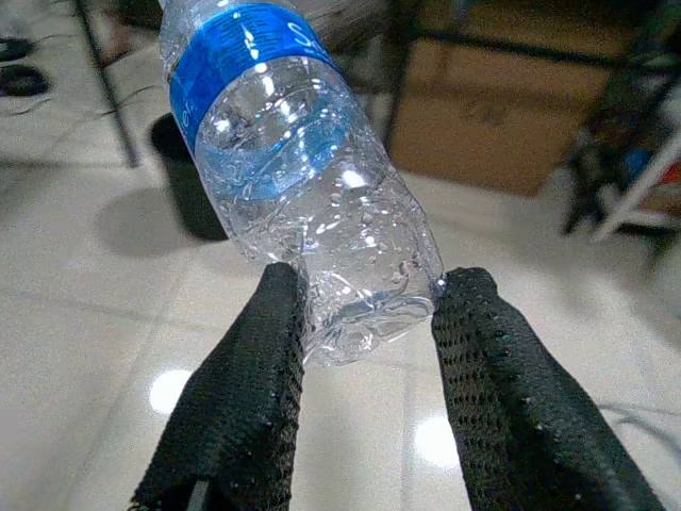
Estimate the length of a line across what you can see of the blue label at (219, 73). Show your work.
Real size: about 4.9 cm
Edge pixels: (171, 104), (304, 20)
Apparent size = sqrt((304 - 171)^2 + (104 - 20)^2) = 157 px
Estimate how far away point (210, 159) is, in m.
0.123
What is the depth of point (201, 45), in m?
0.121
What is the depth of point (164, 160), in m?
0.897
